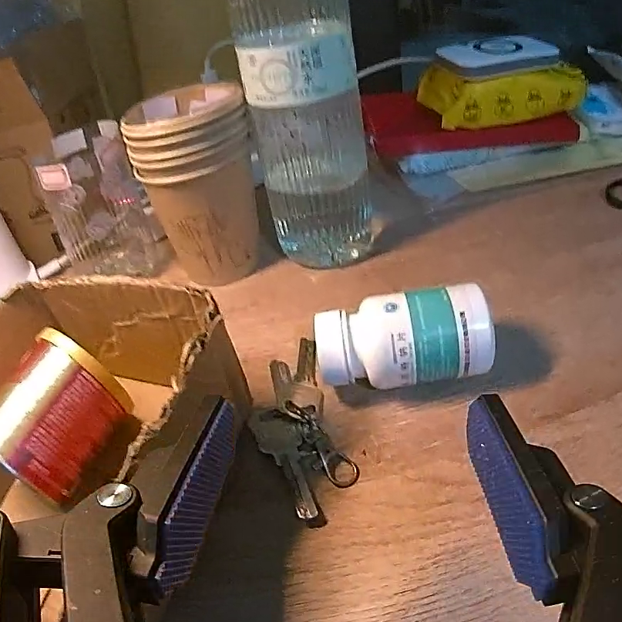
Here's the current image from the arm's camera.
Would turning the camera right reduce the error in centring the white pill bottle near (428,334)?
yes
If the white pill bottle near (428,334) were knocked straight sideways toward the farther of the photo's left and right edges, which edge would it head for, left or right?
left
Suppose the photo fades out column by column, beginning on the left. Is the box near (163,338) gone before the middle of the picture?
yes
